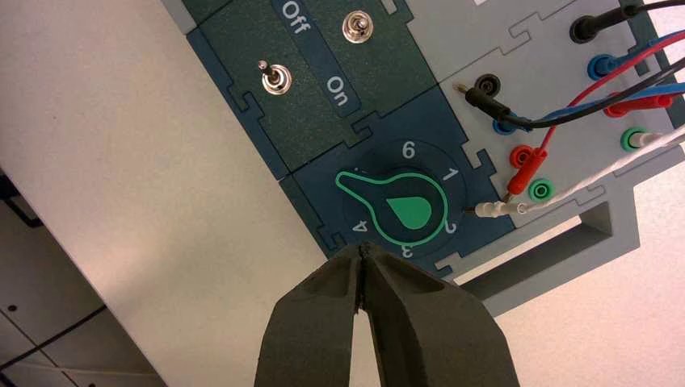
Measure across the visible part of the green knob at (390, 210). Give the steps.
Actual size ≈ 3.6 cm
Edges: (390, 241), (392, 176)
Size in pixels = √((392 − 390)² + (241 − 176)²) = 65 px
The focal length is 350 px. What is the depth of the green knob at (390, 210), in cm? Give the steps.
Depth = focal length × actual size / size in pixels = 350 × 3.6 / 65 = 19.4 cm
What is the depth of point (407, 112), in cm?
19.5
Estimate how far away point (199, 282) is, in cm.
32.3
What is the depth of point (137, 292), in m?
0.33
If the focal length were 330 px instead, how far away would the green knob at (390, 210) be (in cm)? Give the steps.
Depth = focal length × actual size / size in pixels = 330 × 3.6 / 65 = 18.3 cm
